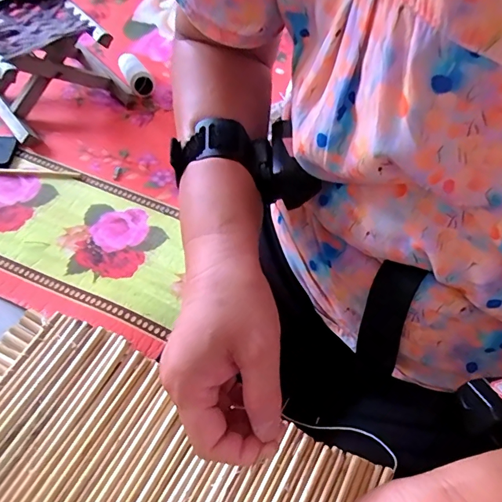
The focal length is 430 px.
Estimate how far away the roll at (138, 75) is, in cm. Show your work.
Endpoints: (121, 54), (149, 95)
Physical size ≈ 11.2 cm
Size in pixels = √((149 - 121)² + (95 - 54)²) = 50 px
Distance from the camera = focal length × physical size / size in pixels = 430 × 11.2 / 50 = 96.3 cm
